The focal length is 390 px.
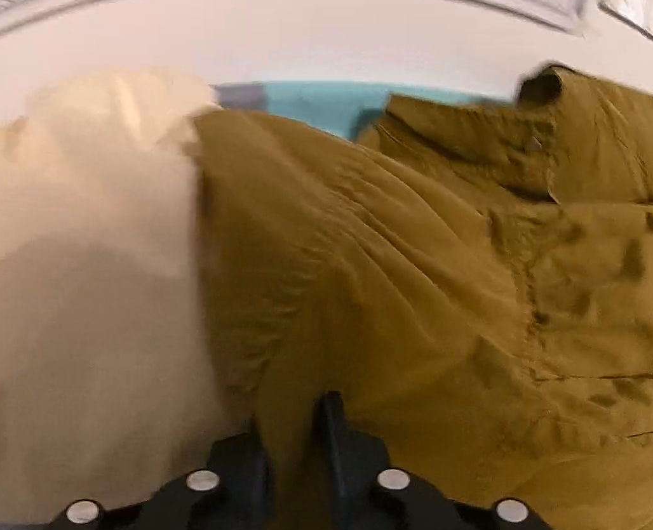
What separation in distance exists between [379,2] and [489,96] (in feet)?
0.483

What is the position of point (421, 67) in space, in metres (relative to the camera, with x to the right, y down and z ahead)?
(0.085, -0.173, 0.302)

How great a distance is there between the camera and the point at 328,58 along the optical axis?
0.278 meters

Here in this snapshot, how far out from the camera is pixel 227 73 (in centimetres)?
26.5

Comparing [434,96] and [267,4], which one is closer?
[267,4]

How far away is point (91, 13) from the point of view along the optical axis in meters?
0.192

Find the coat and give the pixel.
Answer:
(450,279)

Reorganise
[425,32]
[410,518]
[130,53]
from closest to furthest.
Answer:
[410,518], [130,53], [425,32]

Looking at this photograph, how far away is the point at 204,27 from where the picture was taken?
23.3 cm

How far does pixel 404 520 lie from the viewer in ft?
0.190

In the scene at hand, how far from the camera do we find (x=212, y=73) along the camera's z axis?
26.1 cm

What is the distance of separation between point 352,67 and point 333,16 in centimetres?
4.9

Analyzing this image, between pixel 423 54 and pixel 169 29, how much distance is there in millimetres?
204

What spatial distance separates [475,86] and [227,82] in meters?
0.225

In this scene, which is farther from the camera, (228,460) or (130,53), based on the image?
(130,53)

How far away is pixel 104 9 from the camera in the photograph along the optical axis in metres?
0.195

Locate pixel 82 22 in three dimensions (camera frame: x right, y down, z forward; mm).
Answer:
(-164, -179, 194)

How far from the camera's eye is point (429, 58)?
0.297 m
